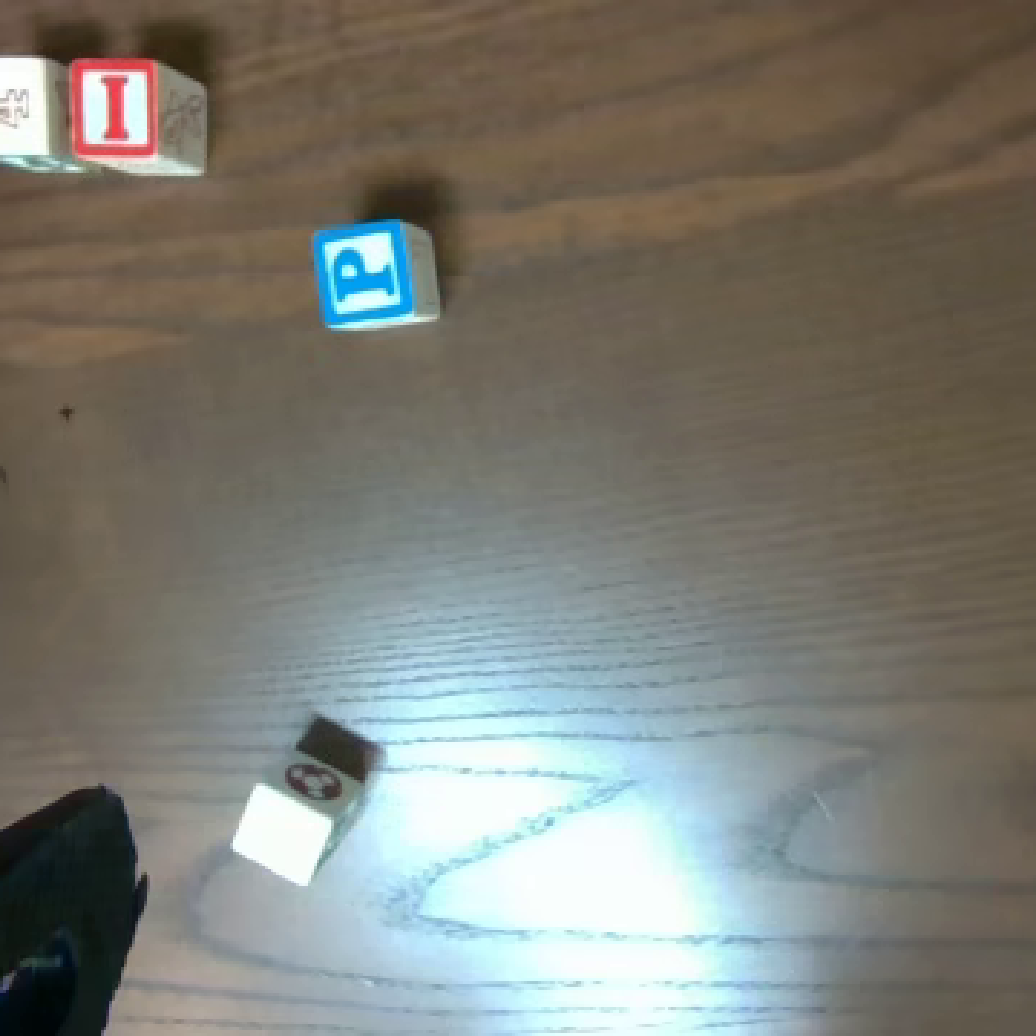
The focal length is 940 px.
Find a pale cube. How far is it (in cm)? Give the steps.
Pixel: (139, 102)
Edge pixels: (73, 116), (205, 116)
Span in the image = 205 - 73 = 132 px
Physical span ≈ 4.0 cm
Distance from the camera = focal length · physical span / span in the image = 940 · 4.0 / 132 = 28.5 cm
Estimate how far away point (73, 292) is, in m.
0.338
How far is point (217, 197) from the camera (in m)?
0.324
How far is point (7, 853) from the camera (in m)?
0.078
